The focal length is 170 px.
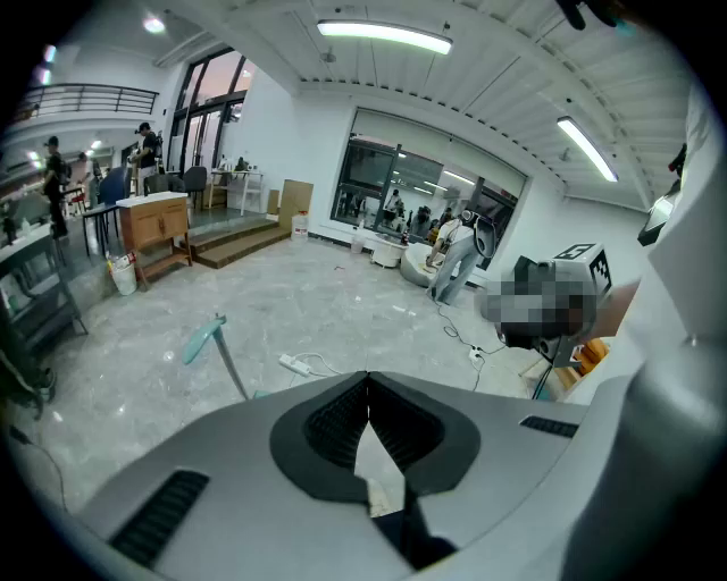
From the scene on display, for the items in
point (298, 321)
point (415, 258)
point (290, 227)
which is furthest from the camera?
point (290, 227)

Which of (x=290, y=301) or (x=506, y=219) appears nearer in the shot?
(x=290, y=301)

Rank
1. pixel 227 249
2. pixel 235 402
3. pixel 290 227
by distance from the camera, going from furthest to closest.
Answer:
1. pixel 290 227
2. pixel 227 249
3. pixel 235 402

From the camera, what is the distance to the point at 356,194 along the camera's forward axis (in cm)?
299.8

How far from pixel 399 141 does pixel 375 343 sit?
328.0 cm

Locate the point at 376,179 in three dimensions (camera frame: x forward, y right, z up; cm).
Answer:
(285.9, 20.8, 203.2)

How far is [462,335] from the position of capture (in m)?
1.669

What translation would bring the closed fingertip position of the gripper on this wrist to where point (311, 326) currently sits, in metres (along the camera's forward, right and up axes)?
(1.134, -0.409, -0.223)

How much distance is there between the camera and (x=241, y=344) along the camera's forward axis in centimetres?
91.5

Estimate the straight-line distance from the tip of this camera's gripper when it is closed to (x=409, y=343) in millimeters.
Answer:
1374

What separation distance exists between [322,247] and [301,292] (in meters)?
1.389

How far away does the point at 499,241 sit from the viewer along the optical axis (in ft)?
9.974

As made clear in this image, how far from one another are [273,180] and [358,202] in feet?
5.507

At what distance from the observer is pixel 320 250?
267.0 cm

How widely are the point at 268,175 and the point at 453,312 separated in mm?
3870

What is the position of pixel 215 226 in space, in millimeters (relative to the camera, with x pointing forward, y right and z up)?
(1807, -2024, 855)

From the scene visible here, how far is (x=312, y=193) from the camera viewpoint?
9.116 ft

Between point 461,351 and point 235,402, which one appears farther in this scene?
point 461,351

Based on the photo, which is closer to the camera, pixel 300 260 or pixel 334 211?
pixel 300 260

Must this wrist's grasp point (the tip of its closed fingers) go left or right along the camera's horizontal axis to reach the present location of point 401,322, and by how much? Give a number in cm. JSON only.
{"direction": "right", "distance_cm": 33.6}

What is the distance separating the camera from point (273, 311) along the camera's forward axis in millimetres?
1249

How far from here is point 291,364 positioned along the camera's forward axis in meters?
0.896

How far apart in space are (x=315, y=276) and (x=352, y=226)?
5.193ft

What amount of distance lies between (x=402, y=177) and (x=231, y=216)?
9.962ft

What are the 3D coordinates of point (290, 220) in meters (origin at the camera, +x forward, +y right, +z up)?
(2.915, -1.390, 1.279)

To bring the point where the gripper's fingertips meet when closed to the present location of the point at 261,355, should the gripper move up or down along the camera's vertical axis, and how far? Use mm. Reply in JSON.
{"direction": "down", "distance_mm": 346}

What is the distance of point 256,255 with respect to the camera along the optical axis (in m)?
1.937
